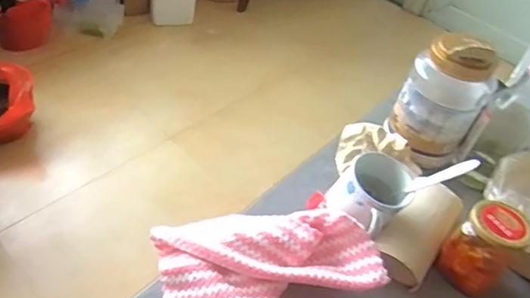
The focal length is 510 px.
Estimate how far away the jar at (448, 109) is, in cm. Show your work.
Endpoints: (482, 40), (421, 168)
Actual size: about 19.6 cm
Apparent size = sqrt((482 - 421)^2 + (168 - 40)^2) = 142 px
Depth = focal length * actual size / apparent size = 510 * 19.6 / 142 = 70.4 cm
